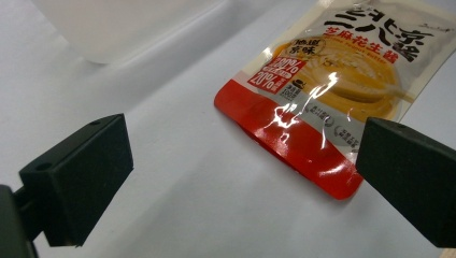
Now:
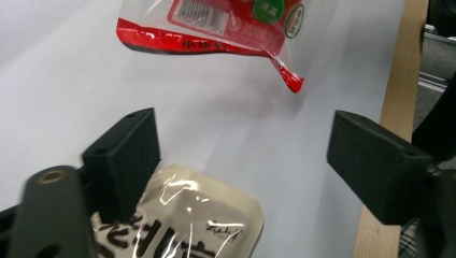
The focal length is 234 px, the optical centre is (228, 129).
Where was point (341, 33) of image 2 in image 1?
out of view
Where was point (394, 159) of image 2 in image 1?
on the gripper
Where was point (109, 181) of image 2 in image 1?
on the gripper
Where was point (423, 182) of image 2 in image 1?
on the gripper
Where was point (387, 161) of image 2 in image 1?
on the gripper
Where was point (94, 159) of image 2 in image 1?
on the gripper
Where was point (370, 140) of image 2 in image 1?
on the gripper
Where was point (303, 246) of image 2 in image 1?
out of view
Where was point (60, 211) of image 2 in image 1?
on the gripper
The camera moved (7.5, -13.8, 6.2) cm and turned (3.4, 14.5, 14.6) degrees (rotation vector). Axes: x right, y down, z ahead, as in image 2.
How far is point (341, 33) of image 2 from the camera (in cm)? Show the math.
In image 1: out of view, so can't triangulate
Depth ≈ 22.4 cm
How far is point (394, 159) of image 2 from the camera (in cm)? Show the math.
In image 1: it moves with the camera, so can't triangulate
Depth ≈ 6.9 cm
